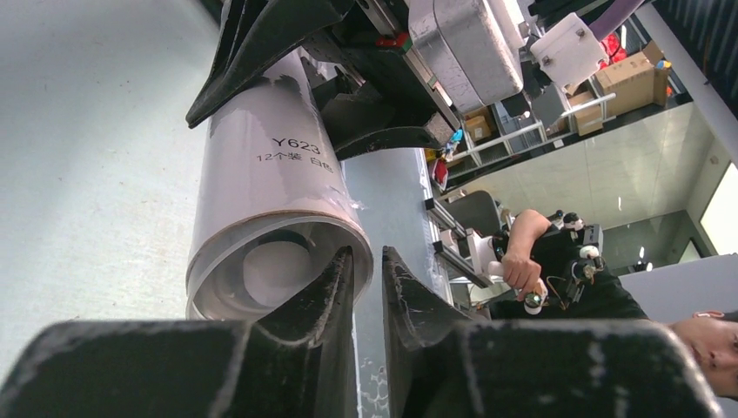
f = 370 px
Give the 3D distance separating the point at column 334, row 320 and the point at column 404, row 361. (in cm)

Approx. 2.6 cm.

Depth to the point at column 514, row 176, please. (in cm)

Approx. 444.1 cm.

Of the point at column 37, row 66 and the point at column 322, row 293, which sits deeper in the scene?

The point at column 37, row 66.

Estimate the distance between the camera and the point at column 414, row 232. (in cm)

Approx. 83.6 cm.

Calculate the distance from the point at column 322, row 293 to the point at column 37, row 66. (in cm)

Approx. 31.3 cm.

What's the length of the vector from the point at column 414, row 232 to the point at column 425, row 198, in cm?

Approx. 18.3 cm.

